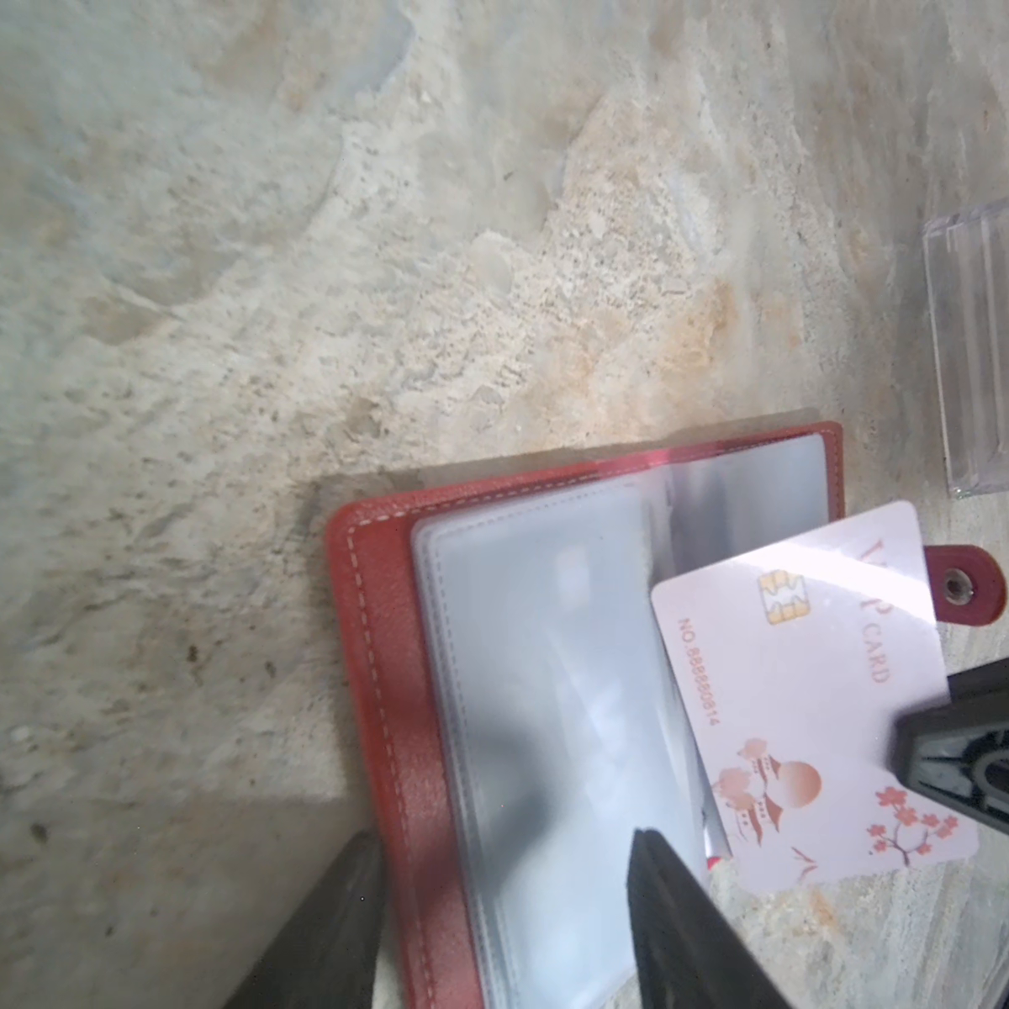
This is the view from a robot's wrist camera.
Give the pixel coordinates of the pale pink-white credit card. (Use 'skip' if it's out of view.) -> (803, 683)
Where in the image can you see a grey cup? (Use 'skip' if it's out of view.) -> skip
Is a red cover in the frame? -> Yes
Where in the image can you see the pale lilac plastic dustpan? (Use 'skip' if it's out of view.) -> skip
